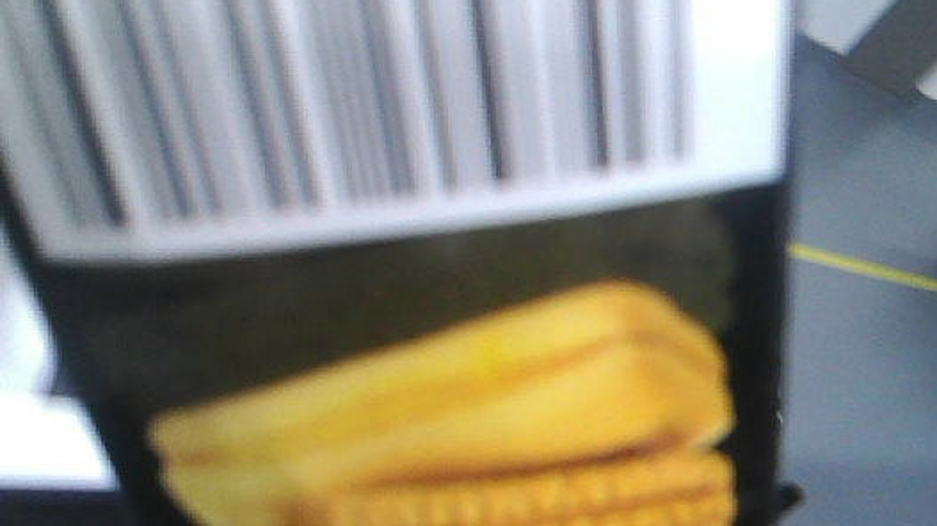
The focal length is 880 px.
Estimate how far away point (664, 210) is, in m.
0.053
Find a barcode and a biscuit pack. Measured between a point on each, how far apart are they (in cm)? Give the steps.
Barcode: at (203, 102), depth: about 4.8 cm
Biscuit pack: at (420, 354), depth: about 5.4 cm
Difference across the image: about 1.8 cm
Depth difference = 5.4 - 4.8 = 0.6 cm
Distance = sqrt(difference across the image^2 + depth difference^2) = sqrt(1.8^2 + 0.6^2) = 1.9 cm
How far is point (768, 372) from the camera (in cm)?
6.0
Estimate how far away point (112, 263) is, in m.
0.051
